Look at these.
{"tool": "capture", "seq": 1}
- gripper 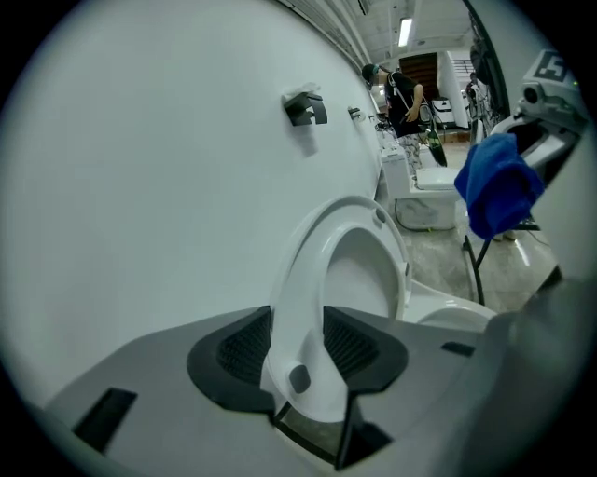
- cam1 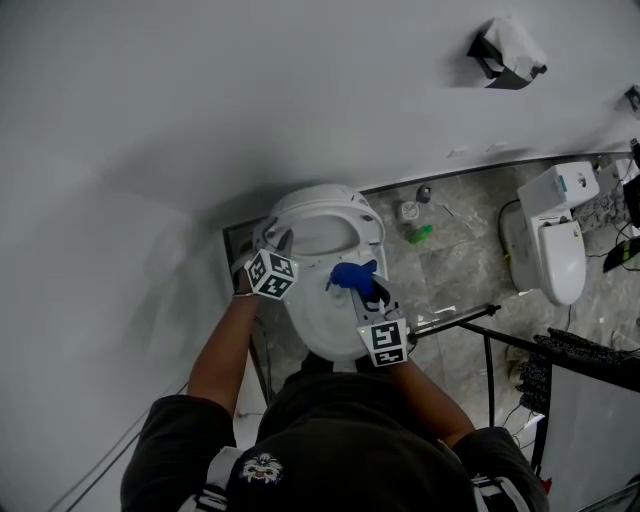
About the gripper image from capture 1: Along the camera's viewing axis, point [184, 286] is 24.1 cm out.
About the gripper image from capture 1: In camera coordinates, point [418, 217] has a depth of 98.6 cm.
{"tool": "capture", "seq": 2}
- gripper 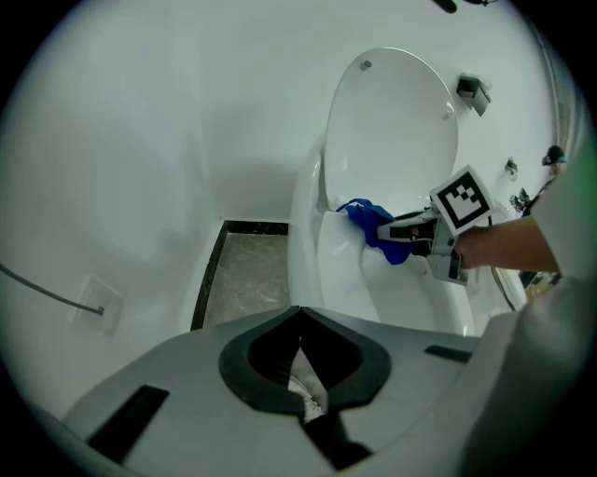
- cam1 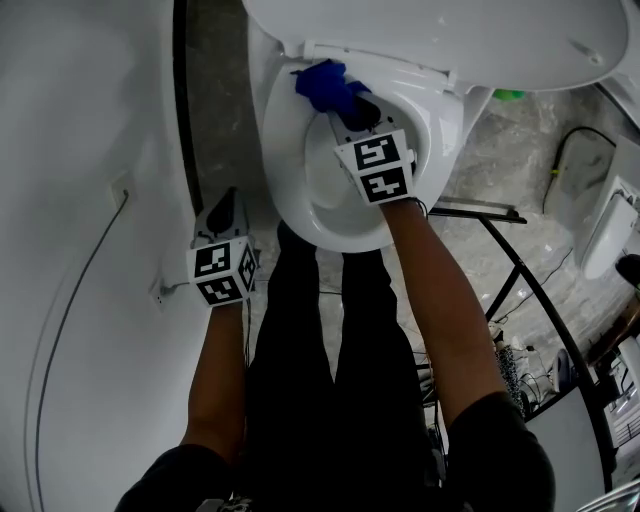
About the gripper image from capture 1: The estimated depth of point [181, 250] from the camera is 24.1 cm.
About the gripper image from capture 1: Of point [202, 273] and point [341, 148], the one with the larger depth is point [341, 148].
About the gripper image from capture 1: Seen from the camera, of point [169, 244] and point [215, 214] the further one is point [215, 214].
